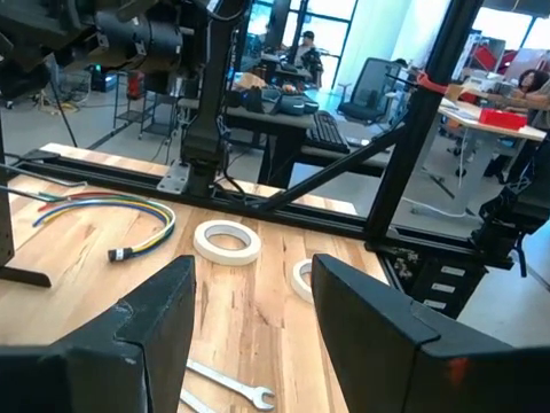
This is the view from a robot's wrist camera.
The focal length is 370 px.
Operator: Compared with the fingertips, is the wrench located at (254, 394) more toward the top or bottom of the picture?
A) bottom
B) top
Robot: A
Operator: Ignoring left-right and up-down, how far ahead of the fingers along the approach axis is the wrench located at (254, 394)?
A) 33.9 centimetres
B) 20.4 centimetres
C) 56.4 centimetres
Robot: B
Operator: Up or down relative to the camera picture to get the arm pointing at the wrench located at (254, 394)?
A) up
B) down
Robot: B
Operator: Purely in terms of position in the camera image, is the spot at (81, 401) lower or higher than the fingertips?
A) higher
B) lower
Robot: B
